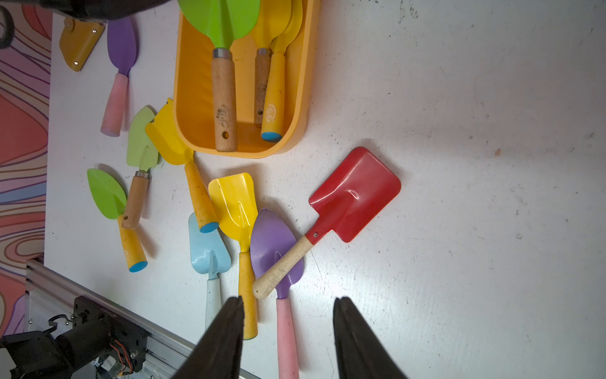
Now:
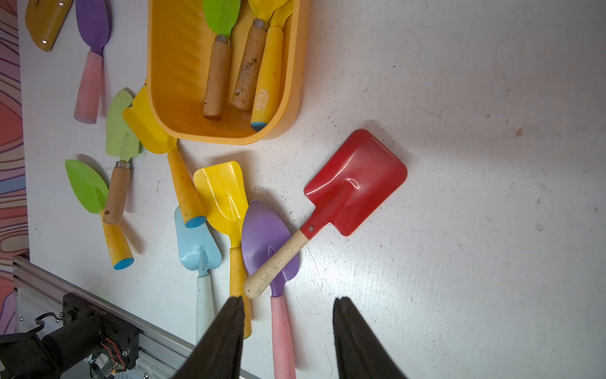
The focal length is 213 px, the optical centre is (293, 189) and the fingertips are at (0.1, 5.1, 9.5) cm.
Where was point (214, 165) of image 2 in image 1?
[227, 176]
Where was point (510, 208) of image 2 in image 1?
[493, 218]
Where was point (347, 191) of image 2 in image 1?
[347, 201]
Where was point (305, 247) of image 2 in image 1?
[309, 253]
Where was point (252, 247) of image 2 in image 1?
[259, 252]
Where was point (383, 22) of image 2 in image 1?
[379, 56]
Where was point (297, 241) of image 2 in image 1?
[302, 246]
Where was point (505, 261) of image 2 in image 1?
[490, 266]
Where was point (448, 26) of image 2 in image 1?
[435, 61]
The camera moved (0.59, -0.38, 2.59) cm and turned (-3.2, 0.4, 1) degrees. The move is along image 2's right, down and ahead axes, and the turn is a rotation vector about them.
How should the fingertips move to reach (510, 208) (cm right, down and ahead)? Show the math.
Match in image 1: (493, 218)
Lens distortion: small
Without the rotation = (493, 218) rotated by (3.2, -0.4, -1) degrees = (489, 202)
Parallax in x = 489 − 510 = -21 px
Pixels from centre = 489 − 293 = 196 px
Depth = (focal length × move right − pixels from centre × move ahead) ÷ parallax = (213 × 0.59 − 196 × 2.59) ÷ (-21) = (125.67 − 507.64) ÷ (-21) = -381.97 ÷ (-21) = 18.2 cm
Right of the camera ≈ 18.7 cm
Down from the camera ≈ 1.5 cm
From the fingertips = (right, down, depth) − fingertips = (18.7, 1.5, 18.2) − (0.1, 5.1, 9.5) = (18.6, -3.6, 8.7) cm
Between the fingers? no
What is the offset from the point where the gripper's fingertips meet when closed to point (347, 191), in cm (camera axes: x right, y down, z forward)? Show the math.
Match in image 1: (347, 201)
Lens distortion: small
Without the rotation = (347, 201) rotated by (3.2, -0.4, -1) degrees = (345, 188)
Parallax in y = 188 − 191 = -3 px, too small to triangulate
Depth by eye ≈ 22.6 cm
Right of the camera = (x − centre x) × depth ÷ focal length = (347 − 293) × 22.6 ÷ 213 = 5.7 cm
Down from the camera = (y − centre y) × depth ÷ focal length = (191 − 189) × 22.6 ÷ 213 = 0.2 cm
From the fingertips = (right, down, depth) − fingertips = (5.7, 0.2, 22.6) − (0.1, 5.1, 9.5) = (5.6, -4.9, 13.1) cm
Between the fingers? no
